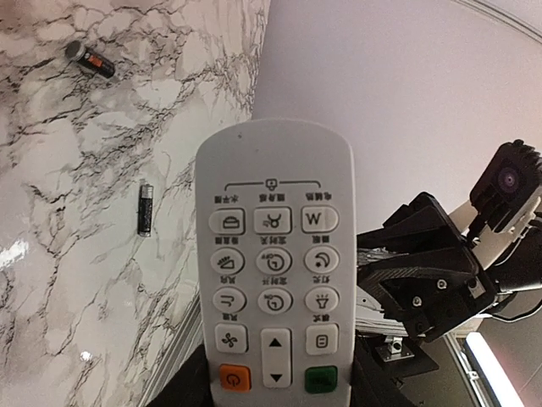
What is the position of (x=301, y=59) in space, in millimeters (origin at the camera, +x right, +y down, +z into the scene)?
(60, -362, 627)

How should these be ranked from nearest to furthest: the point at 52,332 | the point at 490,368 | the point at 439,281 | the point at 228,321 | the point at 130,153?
the point at 228,321 → the point at 52,332 → the point at 439,281 → the point at 130,153 → the point at 490,368

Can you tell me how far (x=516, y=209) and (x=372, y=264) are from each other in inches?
3.75

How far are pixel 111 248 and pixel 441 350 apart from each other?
3.192 ft

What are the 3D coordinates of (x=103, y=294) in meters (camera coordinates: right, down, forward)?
(-0.123, 0.060, 0.172)

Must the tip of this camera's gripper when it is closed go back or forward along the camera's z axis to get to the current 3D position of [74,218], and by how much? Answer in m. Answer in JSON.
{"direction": "forward", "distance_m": 0.042}

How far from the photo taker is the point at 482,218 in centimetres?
15.3

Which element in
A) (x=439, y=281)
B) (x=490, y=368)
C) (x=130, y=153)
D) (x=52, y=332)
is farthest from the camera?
(x=490, y=368)

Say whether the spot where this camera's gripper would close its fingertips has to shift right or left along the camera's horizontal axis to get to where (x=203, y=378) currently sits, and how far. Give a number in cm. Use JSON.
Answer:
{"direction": "left", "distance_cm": 2.3}

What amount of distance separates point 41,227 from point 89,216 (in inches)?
1.62

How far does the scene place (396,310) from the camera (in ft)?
0.555

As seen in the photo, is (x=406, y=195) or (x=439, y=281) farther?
(x=406, y=195)

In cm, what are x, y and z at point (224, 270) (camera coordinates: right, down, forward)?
(-1.4, 1.7, 7.8)

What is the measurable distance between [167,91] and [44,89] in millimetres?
133

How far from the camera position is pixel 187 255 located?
361mm

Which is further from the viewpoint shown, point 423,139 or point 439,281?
point 423,139

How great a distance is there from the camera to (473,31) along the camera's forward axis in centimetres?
55.0

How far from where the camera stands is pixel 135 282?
22.0cm

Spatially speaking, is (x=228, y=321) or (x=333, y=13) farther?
(x=333, y=13)

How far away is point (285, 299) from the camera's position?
3.00 inches

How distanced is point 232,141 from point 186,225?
0.912 feet

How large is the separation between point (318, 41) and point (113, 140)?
615mm

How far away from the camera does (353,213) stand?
0.251ft

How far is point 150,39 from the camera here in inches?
6.57

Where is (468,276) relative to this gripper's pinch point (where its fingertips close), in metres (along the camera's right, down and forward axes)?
(0.119, -0.011, 0.055)

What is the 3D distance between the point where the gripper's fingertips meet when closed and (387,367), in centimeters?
89.8

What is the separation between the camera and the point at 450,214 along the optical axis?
194 mm
